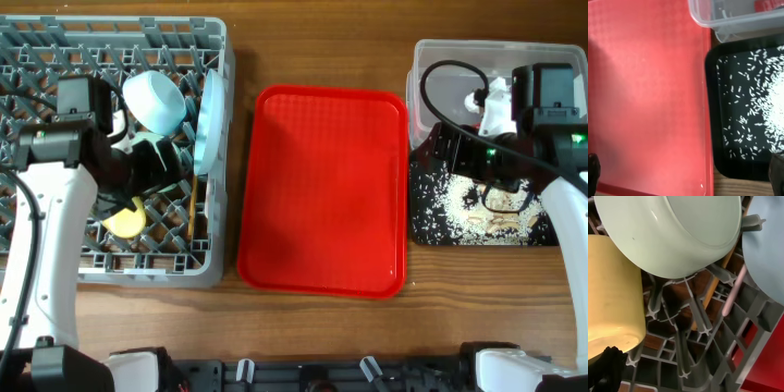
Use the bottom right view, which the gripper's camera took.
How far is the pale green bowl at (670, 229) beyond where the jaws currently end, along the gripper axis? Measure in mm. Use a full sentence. For the fingertips to be even with the pale green bowl at (670, 229), the arm must advance 41 mm.
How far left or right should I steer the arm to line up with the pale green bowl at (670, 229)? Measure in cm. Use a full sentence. The lateral shift required before the jaws line up with the pale green bowl at (670, 229) is 2.2 cm left.
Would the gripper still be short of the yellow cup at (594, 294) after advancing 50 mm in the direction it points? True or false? false
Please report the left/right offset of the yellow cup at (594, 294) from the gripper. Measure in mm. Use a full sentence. Seen from the wrist camera, the yellow cup at (594, 294) is offset from the fingertips by 77 mm left.
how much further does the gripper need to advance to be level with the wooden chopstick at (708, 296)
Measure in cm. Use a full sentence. To be level with the wooden chopstick at (708, 296), the gripper must still advance 13.1 cm.
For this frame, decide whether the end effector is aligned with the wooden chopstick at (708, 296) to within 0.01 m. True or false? false
